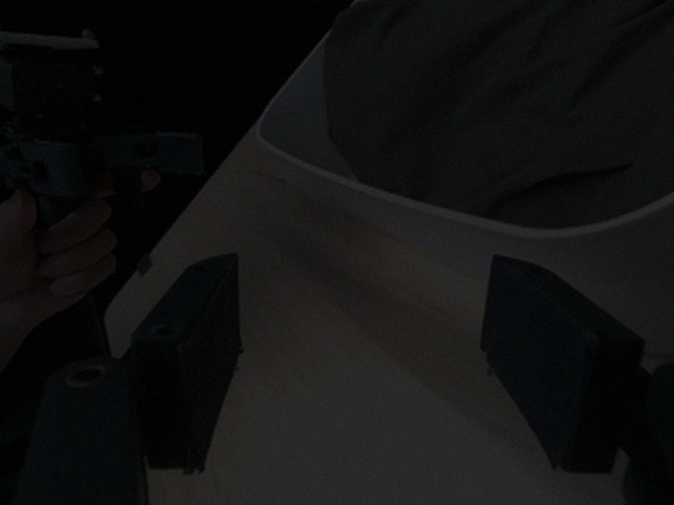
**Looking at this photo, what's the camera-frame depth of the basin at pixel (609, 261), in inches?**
4.9

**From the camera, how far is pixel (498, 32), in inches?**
9.9

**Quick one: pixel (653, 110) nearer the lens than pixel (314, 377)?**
yep

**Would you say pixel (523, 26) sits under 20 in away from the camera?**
yep

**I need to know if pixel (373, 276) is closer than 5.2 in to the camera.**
nope

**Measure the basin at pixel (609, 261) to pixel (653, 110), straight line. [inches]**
2.4

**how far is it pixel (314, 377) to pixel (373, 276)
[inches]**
2.9

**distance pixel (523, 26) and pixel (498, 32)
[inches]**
0.5

